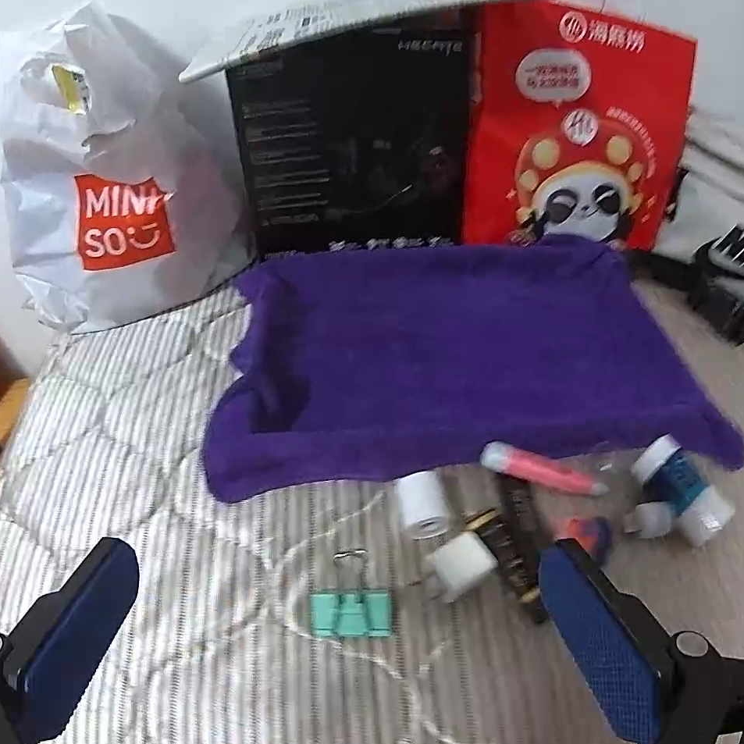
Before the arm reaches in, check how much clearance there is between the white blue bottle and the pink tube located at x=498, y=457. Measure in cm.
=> 2.4 centimeters.
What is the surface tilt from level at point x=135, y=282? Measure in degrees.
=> 73 deg.
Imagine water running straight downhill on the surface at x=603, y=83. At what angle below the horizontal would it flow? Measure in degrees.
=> 88 deg.
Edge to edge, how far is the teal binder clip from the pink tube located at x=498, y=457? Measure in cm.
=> 9.1 centimeters.
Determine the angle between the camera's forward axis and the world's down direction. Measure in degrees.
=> 45 deg.
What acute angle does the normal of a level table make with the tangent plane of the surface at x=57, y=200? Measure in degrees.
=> 9 deg.
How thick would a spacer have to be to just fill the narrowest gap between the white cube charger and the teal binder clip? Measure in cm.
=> 2.4 centimeters.
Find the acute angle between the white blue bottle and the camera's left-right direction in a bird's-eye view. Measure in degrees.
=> 57 deg.
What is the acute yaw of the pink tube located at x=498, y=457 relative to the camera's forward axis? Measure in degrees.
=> 73 deg.
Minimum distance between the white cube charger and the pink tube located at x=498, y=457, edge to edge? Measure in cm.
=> 5.1 centimeters.
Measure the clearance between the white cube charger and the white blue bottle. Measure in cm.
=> 12.4 centimeters.
